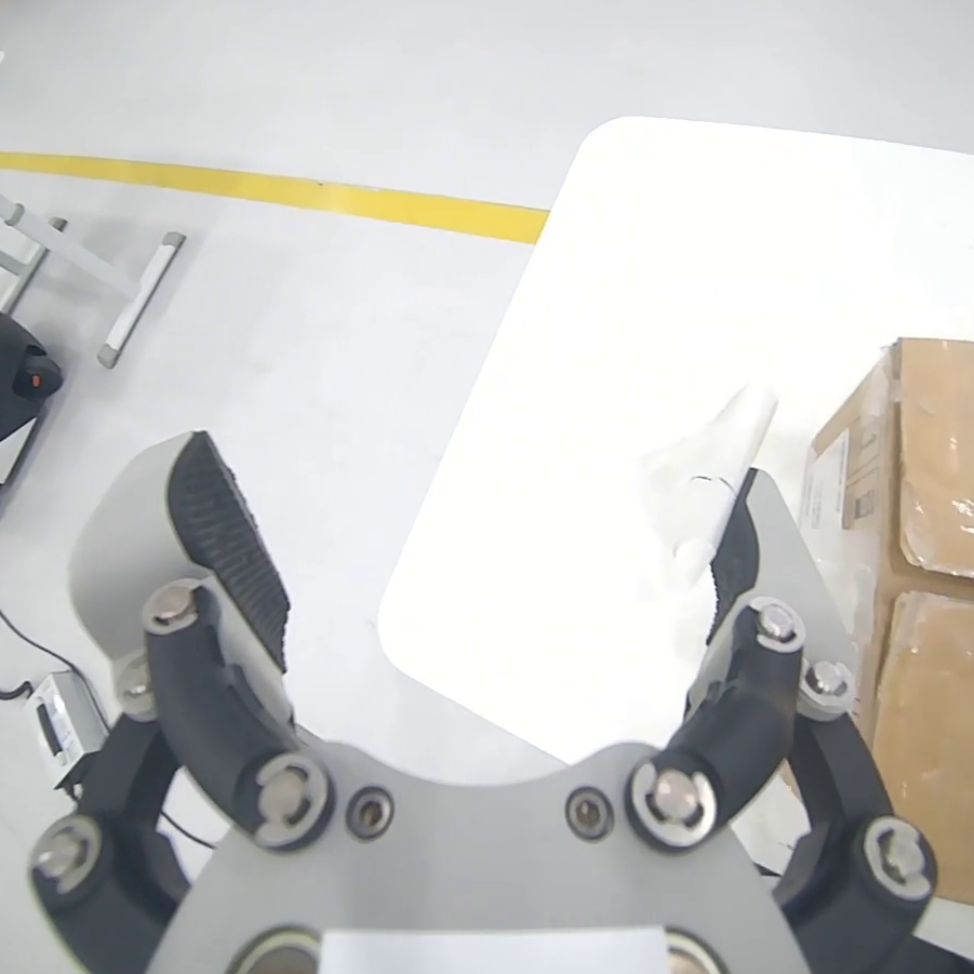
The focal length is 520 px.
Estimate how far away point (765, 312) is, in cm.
43.3
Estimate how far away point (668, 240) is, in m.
0.478
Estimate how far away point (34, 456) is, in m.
1.550
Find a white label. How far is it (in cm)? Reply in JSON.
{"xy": [825, 485], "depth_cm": 33.1}
